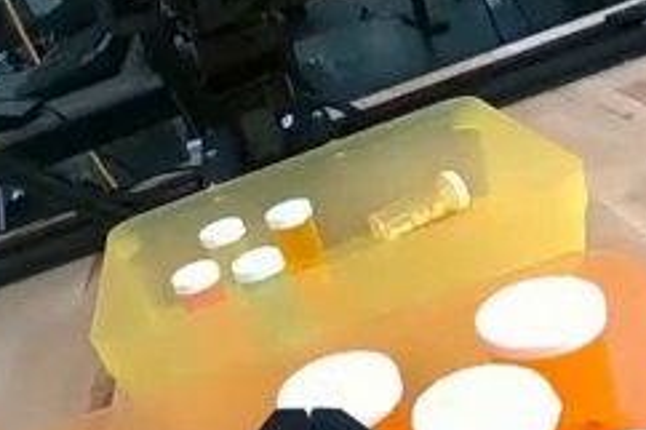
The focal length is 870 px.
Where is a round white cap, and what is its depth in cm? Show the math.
Location: (543, 319)
Opposite edges: (476, 328), (605, 307)
Span in pixels = sqrt((605 - 476)^2 + (328 - 307)^2) = 131 px
True span: about 4.5 cm
Depth = focal length * true span / span in pixels = 870 * 4.5 / 131 = 29.9 cm
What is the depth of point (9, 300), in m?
0.718
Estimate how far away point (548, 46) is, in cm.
75.8
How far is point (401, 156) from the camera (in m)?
0.567
